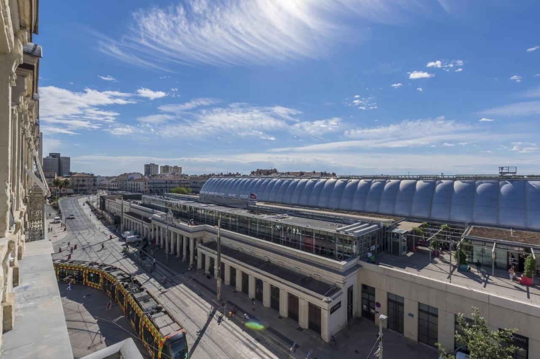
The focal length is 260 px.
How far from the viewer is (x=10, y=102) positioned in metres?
6.89

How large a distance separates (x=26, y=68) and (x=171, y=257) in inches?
1767

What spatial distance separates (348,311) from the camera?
92.5ft

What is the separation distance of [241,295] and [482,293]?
25563 mm

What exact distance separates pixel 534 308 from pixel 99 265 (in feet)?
159

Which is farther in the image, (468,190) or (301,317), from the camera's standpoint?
(468,190)

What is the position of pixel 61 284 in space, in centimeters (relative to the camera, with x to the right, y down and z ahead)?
(-3027, 1524, 3738)

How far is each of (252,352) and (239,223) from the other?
69.3 ft

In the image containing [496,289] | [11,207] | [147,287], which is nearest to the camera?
[11,207]

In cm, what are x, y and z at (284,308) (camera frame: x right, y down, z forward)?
(163, 1443, 2880)

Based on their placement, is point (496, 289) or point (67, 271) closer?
point (496, 289)

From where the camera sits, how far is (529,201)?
35188 millimetres

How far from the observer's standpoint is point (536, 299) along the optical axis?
20484mm

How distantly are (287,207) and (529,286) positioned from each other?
36.9 meters

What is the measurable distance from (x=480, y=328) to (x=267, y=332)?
17.8m

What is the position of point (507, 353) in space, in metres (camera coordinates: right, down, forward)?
(16.09, 11.77, 17.44)

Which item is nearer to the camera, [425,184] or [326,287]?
[326,287]

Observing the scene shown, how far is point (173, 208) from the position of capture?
60.6 m

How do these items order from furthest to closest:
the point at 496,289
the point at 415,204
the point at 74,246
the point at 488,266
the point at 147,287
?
the point at 74,246
the point at 415,204
the point at 147,287
the point at 488,266
the point at 496,289

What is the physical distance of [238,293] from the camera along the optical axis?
1352 inches

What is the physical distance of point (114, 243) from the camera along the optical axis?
6147cm

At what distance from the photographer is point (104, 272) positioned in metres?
34.8

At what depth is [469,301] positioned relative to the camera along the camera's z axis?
71.4 ft
